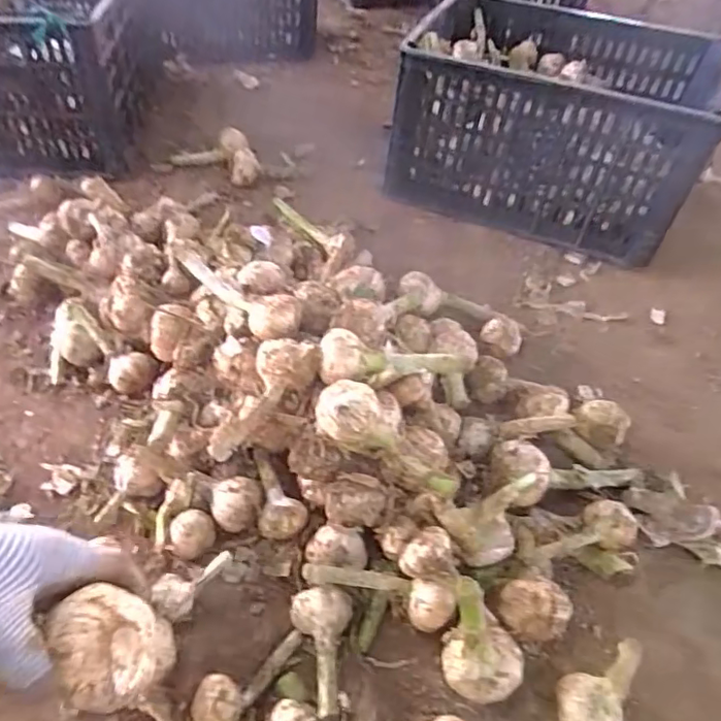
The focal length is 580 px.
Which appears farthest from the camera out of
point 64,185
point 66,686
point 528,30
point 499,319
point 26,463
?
point 528,30

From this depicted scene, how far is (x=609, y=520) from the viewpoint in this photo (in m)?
0.541

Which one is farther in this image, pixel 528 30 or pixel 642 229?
pixel 528 30

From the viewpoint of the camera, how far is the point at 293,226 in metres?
0.826

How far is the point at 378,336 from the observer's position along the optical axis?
550 mm

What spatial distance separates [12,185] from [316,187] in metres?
0.482

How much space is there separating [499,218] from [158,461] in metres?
0.664

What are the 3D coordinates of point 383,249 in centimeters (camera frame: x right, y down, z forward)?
(3.2, -16.5, 90.5)

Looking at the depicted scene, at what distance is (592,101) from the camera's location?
0.806 meters

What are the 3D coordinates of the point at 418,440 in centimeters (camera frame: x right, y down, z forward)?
(5.1, 7.5, 52.0)

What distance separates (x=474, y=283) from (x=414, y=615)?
51.8cm

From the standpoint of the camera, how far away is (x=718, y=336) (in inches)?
32.40

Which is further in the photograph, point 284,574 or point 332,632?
point 284,574

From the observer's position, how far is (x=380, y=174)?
1.020 metres

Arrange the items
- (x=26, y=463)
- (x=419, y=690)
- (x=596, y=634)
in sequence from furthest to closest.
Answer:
(x=26, y=463), (x=596, y=634), (x=419, y=690)

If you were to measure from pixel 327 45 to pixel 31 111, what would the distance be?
77.1 cm

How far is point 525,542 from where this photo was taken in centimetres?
53.9

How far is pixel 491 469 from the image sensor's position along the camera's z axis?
581 millimetres

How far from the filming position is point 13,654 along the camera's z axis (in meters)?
0.257

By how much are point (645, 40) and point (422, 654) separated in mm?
950

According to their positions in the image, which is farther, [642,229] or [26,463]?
[642,229]

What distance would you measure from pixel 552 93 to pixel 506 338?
34.6cm

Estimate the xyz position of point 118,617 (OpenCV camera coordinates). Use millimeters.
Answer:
(-134, 142, 296)
